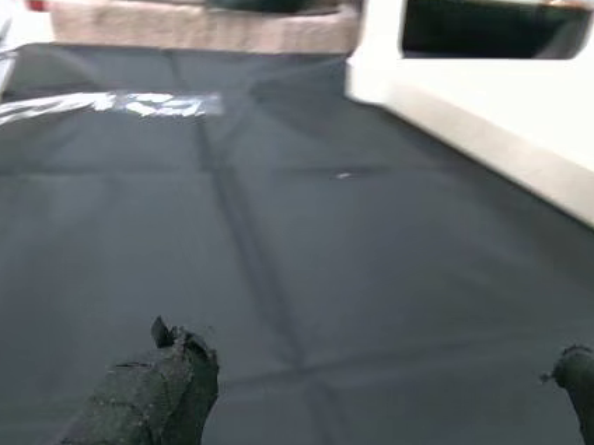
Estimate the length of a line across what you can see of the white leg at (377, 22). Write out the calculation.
True size ≈ 3.8 cm
Opposite edges: (363, 19), (402, 27)
Size in the image = √((402 - 363)² + (27 - 19)²) = 40 px
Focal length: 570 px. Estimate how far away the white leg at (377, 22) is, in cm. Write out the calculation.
Depth = focal length · true size / size in the image = 570 · 3.8 / 40 = 54.1 cm
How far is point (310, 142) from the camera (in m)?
0.463
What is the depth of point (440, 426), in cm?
22.1
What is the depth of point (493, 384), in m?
0.245
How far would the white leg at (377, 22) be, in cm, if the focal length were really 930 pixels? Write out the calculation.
Depth = focal length · true size / size in the image = 930 · 3.8 / 40 = 88.3 cm
